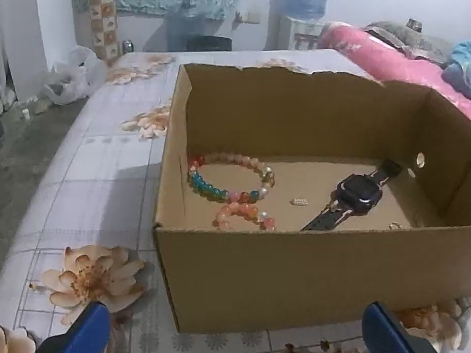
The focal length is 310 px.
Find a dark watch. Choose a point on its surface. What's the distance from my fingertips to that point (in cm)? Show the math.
Where the fingertips would meet: at (232, 302), depth ~ 13.1 cm
Dark watch: at (355, 195), depth ~ 29.7 cm
Forward = object depth - fingertip depth = 29.7 - 13.1 = 16.6 cm
Right of the fingertips ~ 12.3 cm
Down from the fingertips ~ -6.0 cm
Straight-line distance = sqrt(forward**2 + right**2 + down**2) = sqrt(16.6**2 + 12.3**2 + (-6.0)**2) = 21.5 cm
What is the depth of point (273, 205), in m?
0.30
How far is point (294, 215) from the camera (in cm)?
29.7
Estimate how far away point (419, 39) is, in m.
0.71
